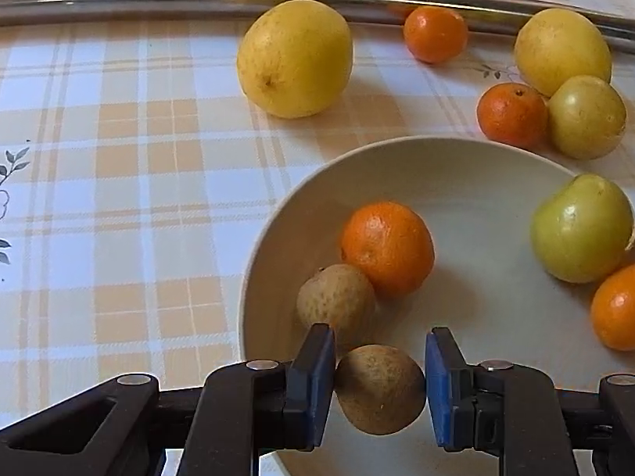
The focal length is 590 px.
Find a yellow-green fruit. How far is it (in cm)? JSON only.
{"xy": [293, 65], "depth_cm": 25.3}
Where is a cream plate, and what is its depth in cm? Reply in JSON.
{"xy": [475, 191], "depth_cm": 26.5}
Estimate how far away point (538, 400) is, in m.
0.089
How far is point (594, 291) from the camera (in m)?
0.252
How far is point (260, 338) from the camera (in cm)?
18.0
